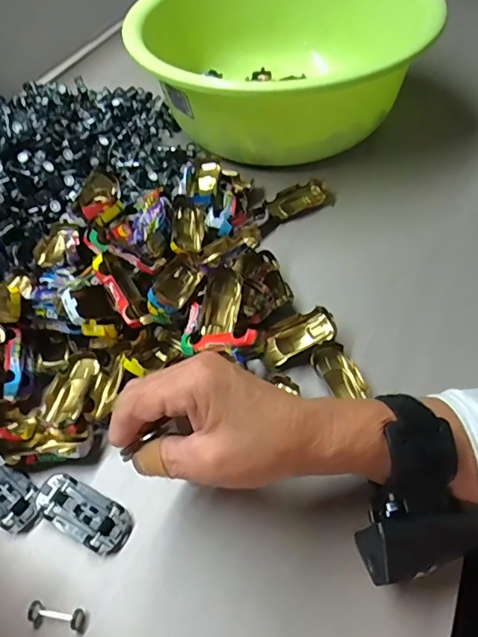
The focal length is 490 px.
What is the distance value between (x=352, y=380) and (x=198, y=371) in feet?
0.53

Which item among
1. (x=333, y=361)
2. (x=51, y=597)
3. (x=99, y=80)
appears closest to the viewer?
(x=51, y=597)

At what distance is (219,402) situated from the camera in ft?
0.80

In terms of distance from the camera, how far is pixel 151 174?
499 millimetres

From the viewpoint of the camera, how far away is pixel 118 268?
39.3cm

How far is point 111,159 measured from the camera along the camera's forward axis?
0.52m

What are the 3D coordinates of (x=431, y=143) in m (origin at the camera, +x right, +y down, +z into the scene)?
(0.234, -0.213, 0.590)

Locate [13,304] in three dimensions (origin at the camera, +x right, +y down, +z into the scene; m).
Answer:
(-0.172, -0.011, 0.369)

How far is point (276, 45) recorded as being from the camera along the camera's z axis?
2.357 ft

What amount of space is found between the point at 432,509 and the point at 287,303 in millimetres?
193

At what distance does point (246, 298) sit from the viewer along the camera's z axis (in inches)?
15.93

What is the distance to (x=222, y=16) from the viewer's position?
2.329 feet

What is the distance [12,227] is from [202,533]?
12.34 inches

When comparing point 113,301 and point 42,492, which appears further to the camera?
point 113,301

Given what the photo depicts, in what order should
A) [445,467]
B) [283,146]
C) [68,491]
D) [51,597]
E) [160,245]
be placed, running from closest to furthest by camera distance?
[445,467], [51,597], [68,491], [160,245], [283,146]

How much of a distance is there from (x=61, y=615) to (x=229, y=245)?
0.30m

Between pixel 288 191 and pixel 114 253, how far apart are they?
0.20m

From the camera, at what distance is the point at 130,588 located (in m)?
0.29

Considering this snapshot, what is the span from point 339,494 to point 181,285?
208 mm

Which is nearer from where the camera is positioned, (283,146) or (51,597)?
(51,597)

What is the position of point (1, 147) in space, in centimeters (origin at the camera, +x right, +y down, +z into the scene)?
(-23.2, -16.7, 47.4)

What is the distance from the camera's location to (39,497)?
0.32 metres

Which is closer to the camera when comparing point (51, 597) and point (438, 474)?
point (438, 474)
